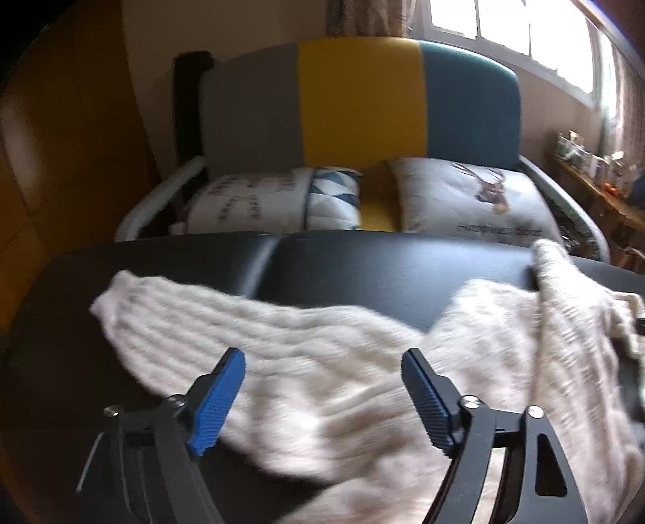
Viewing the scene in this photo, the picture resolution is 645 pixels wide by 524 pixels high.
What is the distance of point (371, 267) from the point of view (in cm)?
26.1

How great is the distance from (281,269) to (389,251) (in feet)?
0.404

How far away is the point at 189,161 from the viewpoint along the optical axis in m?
0.708

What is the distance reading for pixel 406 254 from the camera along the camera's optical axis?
0.268 metres

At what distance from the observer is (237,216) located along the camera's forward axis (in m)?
0.549

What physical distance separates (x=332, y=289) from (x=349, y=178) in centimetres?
48.9

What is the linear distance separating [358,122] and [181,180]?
0.575m

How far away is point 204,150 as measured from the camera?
727 mm

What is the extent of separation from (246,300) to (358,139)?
0.639m

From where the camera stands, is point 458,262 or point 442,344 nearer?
point 442,344

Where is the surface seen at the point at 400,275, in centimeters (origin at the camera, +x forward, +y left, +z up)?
(25.1, -8.2, 1.0)

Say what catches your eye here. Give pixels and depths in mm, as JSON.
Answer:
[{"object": "cream knitted sweater", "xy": [322, 362], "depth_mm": 174}, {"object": "sofa", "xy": [363, 100], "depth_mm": 574}, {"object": "black table", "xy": [363, 265], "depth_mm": 264}]

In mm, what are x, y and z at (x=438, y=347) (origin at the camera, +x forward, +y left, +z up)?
(169, -88, -47)

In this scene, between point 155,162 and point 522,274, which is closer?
point 522,274

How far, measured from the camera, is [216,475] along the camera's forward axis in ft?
0.443

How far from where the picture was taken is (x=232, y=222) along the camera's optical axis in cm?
55.1

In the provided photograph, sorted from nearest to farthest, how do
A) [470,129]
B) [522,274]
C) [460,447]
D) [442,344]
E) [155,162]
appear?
[460,447] < [442,344] < [522,274] < [470,129] < [155,162]

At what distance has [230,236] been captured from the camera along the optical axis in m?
0.330
